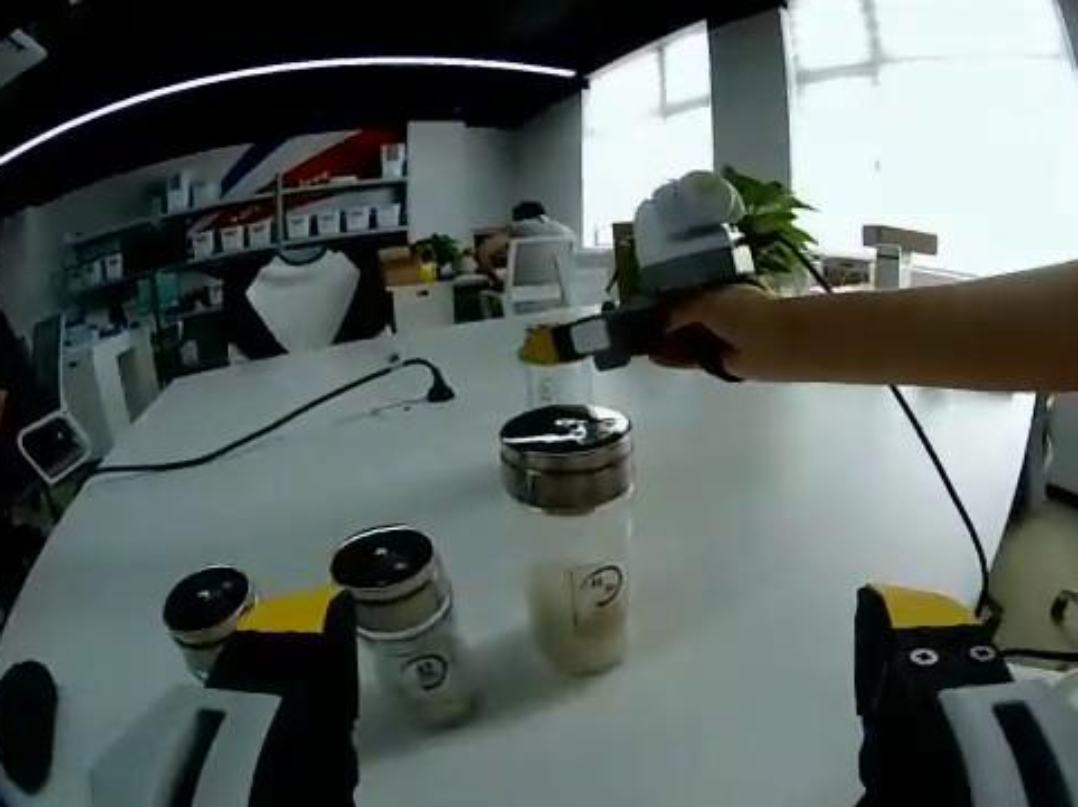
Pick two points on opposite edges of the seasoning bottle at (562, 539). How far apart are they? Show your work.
True span: about 4.3 cm
Endpoints: (524, 539), (629, 539)
Span in pixels = 629 - 524 = 105 px
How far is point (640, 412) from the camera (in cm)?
54.5
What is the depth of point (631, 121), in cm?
341.0
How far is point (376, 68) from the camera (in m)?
3.276
